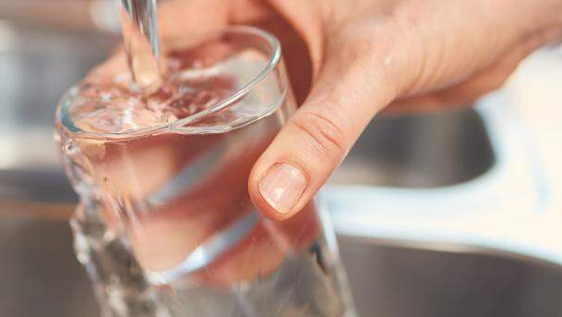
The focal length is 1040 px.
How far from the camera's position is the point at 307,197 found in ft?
1.44

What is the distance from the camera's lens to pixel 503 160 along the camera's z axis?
71cm

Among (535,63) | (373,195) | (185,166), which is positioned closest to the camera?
(185,166)

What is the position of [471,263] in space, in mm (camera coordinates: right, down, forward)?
(112, 62, 618)

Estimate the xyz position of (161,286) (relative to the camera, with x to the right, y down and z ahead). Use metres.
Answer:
(-0.06, 0.06, 0.48)

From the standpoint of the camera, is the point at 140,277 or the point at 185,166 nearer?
the point at 185,166

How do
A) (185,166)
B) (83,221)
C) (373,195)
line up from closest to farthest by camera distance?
(185,166) → (83,221) → (373,195)

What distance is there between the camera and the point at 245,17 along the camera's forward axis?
63cm

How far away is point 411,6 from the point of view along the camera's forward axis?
1.84 ft

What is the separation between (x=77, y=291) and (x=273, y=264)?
0.73 feet

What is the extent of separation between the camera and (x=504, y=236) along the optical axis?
2.03ft

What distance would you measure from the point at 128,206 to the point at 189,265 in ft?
0.13

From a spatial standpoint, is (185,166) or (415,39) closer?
(185,166)

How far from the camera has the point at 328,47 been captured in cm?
55

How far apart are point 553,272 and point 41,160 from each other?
1.59ft

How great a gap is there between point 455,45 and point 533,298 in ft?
0.51

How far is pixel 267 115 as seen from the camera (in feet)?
1.50

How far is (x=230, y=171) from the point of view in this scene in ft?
1.49

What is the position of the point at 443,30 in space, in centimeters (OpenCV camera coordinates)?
(9, -7, 57)

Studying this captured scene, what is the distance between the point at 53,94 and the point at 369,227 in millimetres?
402

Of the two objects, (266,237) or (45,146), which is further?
(45,146)

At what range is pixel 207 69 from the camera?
49 centimetres

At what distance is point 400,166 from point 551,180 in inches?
8.9
